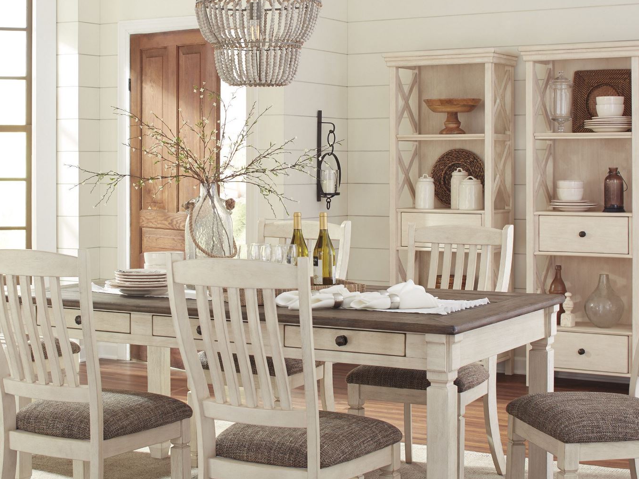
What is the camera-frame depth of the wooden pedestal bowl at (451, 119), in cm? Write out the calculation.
Edge pixels: (423, 101), (481, 100)
Actual size across the view ≈ 33.1 cm
Apparent size = √((481 - 423)² + (101 - 100)²) = 58 px
Focal length ≈ 1100 px
Distance from the camera = focal length · actual size / apparent size = 1100 · 33.1 / 58 = 627.8 cm
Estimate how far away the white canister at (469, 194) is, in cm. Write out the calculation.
Edge pixels: (470, 176), (470, 209)
Actual size across the view ≈ 19.2 cm
Apparent size = 209 - 176 = 33 px
Distance from the camera = focal length · actual size / apparent size = 1100 · 19.2 / 33 = 640.0 cm
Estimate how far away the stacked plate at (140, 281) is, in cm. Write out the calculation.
Edge pixels: (106, 282), (167, 282)
Actual size across the view ≈ 21.1 cm
Apparent size = 167 - 106 = 61 px
Distance from the camera = focal length · actual size / apparent size = 1100 · 21.1 / 61 = 380.5 cm
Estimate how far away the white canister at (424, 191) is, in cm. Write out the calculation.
Edge pixels: (425, 174), (424, 209)
Actual size across the view ≈ 20.3 cm
Apparent size = √((425 - 424)² + (209 - 174)²) = 35 px
Distance from the camera = focal length · actual size / apparent size = 1100 · 20.3 / 35 = 638.0 cm
